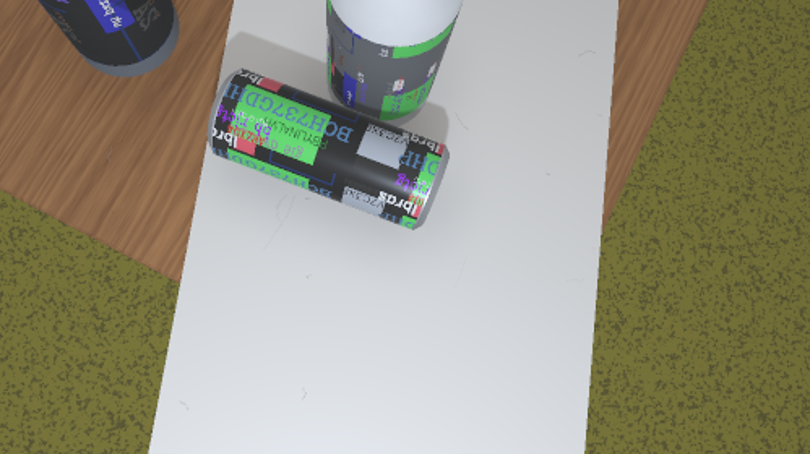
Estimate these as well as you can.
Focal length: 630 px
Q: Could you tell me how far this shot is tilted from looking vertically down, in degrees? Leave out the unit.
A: 15
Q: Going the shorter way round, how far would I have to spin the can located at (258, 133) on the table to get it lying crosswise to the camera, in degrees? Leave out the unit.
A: 20
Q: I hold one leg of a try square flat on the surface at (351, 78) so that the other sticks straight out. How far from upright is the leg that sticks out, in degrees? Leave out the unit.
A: 90
